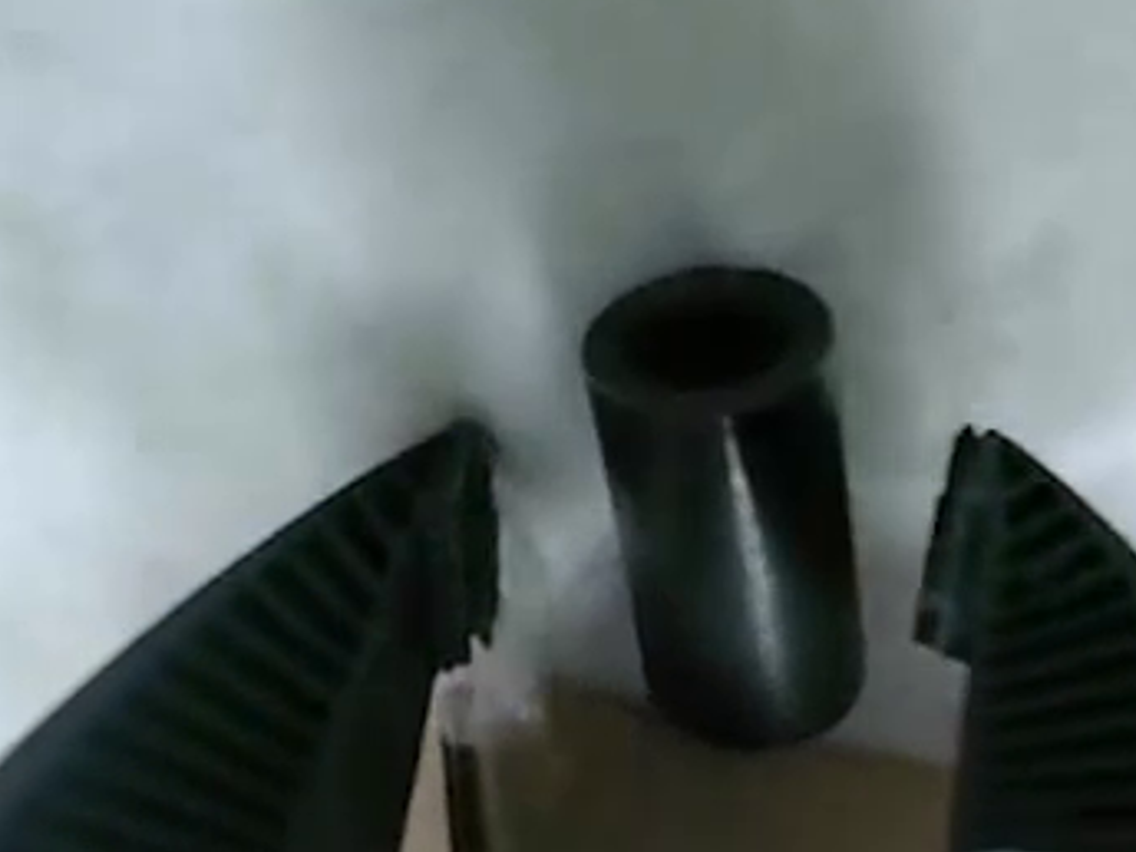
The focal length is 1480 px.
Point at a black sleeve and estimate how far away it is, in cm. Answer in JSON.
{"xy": [731, 586], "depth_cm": 12.7}
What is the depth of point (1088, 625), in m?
0.104
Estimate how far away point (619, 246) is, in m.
0.127
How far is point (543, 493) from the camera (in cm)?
14.0
